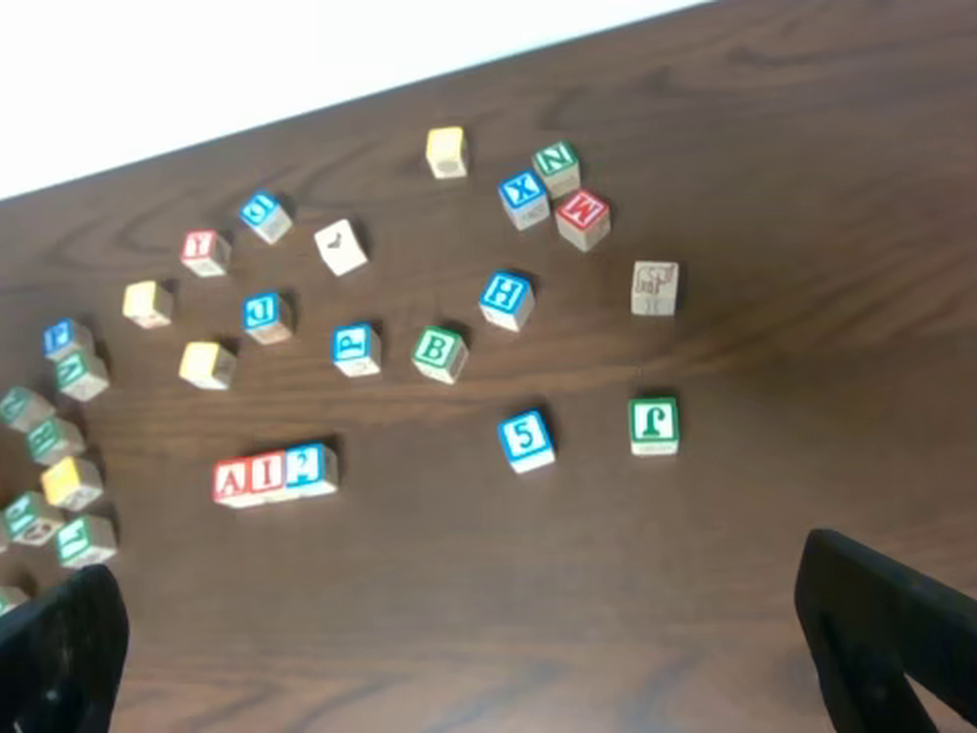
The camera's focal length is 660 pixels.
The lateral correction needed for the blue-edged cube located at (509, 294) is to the right.
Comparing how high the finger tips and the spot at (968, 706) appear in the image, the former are higher.
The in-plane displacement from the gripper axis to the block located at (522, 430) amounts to 2 inches right and 6 inches down.
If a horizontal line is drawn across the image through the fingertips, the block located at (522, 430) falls above it.
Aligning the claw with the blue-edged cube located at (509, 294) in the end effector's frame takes 2 inches right and 3 inches down.
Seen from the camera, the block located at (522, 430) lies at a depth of 18 inches.
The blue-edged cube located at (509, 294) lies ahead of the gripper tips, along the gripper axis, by 16 inches.
